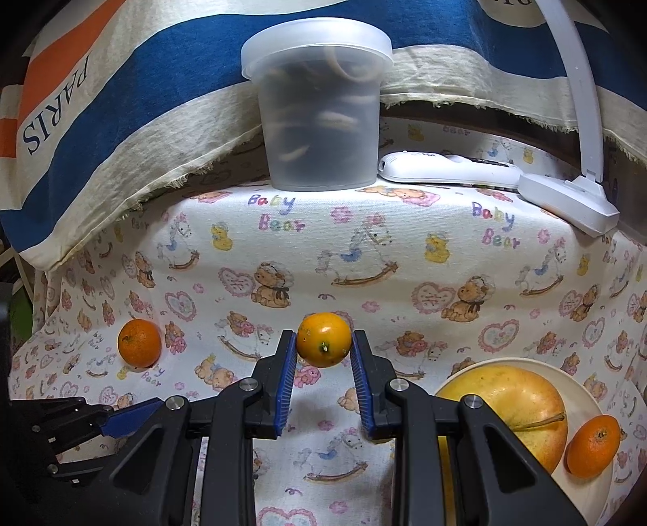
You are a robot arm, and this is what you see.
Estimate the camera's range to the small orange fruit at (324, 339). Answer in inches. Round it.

4

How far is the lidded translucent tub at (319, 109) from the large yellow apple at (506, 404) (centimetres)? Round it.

18

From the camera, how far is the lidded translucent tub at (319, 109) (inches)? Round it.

5

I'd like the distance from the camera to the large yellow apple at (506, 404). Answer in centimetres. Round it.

8

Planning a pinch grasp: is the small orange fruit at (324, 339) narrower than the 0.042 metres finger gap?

Yes.

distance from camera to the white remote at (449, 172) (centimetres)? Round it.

15

